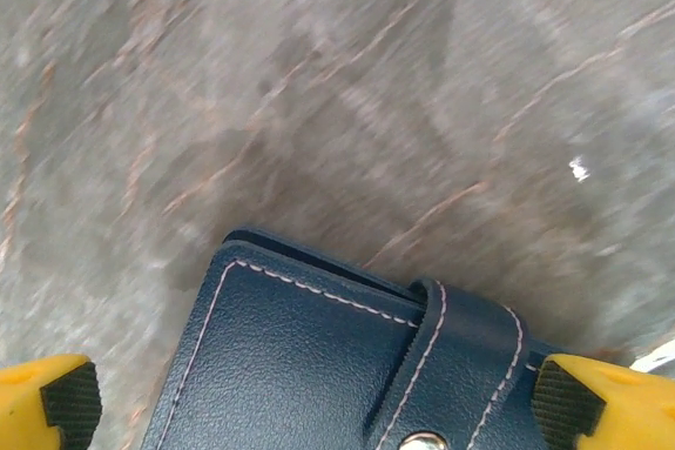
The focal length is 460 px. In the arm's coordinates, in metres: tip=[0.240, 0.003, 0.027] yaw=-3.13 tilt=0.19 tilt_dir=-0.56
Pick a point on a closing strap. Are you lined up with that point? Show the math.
Closing strap: at (454, 381)
Going straight down, the gripper lands at: (316, 374)
Offset right in the picture ≈ 0.027 m
Offset up in the picture ≈ 0.002 m
Picture right, in the arm's axes = (cos(yaw), sin(yaw)) = (cos(-3.13), sin(-3.13)) = (-1.000, -0.012)
Picture up, in the arm's axes = (-sin(yaw), cos(yaw)) = (0.012, -1.000)
Move = offset right × picture right + offset up × picture up = 0.027 × (-1.000, -0.012) + 0.002 × (0.012, -1.000) = (-0.027, -0.002) m
New position = tip + move = (0.240, 0.003) + (-0.027, -0.002) = (0.213, 0.001) m
Distance to move = √((-0.027)² + (-0.002)²) = 0.027 m
Lined up (within 0.02 m)? 0.027 ≥ 0.02, so no
